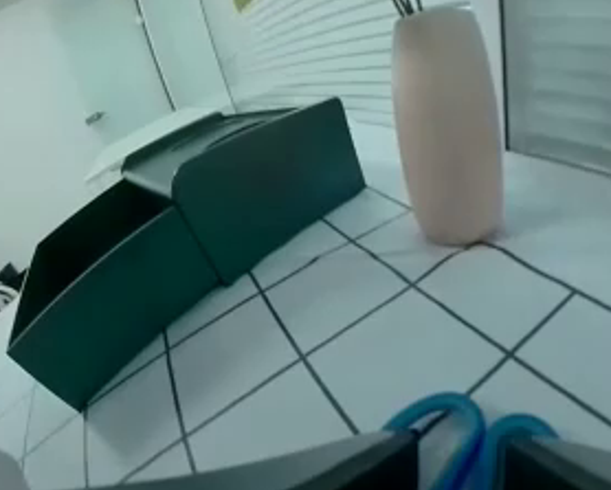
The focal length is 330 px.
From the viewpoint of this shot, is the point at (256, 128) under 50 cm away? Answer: Yes.
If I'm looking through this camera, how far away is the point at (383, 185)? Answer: The point at (383, 185) lies at roughly 29.1 cm from the camera.
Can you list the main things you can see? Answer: A dark green open box, a pale vase, blue loops
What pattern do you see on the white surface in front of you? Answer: A grid of dark lines
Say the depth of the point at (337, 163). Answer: The depth of the point at (337, 163) is 27.0 cm.
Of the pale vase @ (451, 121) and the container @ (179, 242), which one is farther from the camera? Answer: Between the container @ (179, 242) and the pale vase @ (451, 121), the more distant from the lens is the container.
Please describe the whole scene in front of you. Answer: I see a white surface marked with dark lines, tilted in my view. A dark green open box sits on the left and a pale vase with thin stems stands on the right. Some blue loops show at the bottom near my gripper, and there are white walls or panels behind.
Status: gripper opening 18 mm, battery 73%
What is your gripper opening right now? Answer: 18 mm
